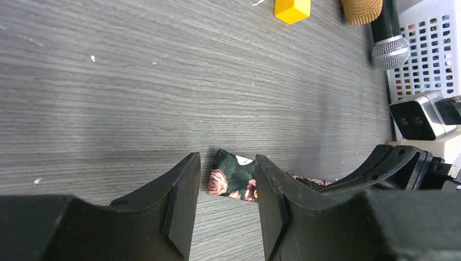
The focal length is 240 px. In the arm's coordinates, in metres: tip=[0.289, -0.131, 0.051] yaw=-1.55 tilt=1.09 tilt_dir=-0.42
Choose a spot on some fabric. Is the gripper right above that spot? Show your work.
Fabric: pixel (232, 176)
Spot straight below the gripper: (194, 157)
Offset right in the image: about 0.028 m
Offset up in the image: about -0.017 m
Image right, in the arm's axes = (cos(yaw), sin(yaw)) = (cos(-1.55), sin(-1.55)) = (0.021, -1.000)
Image up, in the arm's axes = (-sin(yaw), cos(yaw)) = (1.000, 0.021)
Move = offset right * image right + offset up * image up = 0.028 * (0.021, -1.000) + (-0.017) * (1.000, 0.021) = (-0.016, -0.028) m
New position = tip + move = (0.289, -0.131) + (-0.016, -0.028) = (0.273, -0.159) m
Distance to move = sqrt((-0.016)^2 + (-0.028)^2) = 0.032 m
Lined up (within 0.02 m)? 0.032 >= 0.02, so no
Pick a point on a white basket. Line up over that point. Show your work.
White basket: pixel (429, 21)
Spot straight below the gripper: (194, 157)
Offset right in the image: about 0.331 m
Offset up in the image: about 0.183 m
Image right, in the arm's axes = (cos(yaw), sin(yaw)) = (cos(-1.55), sin(-1.55)) = (0.021, -1.000)
Image up, in the arm's axes = (-sin(yaw), cos(yaw)) = (1.000, 0.021)
Move = offset right * image right + offset up * image up = 0.331 * (0.021, -1.000) + 0.183 * (1.000, 0.021) = (0.190, -0.327) m
New position = tip + move = (0.289, -0.131) + (0.190, -0.327) = (0.479, -0.458) m
Distance to move = sqrt(0.190^2 + (-0.327)^2) = 0.378 m
Already lined up (within 0.02 m)? 0.378 >= 0.02, so no
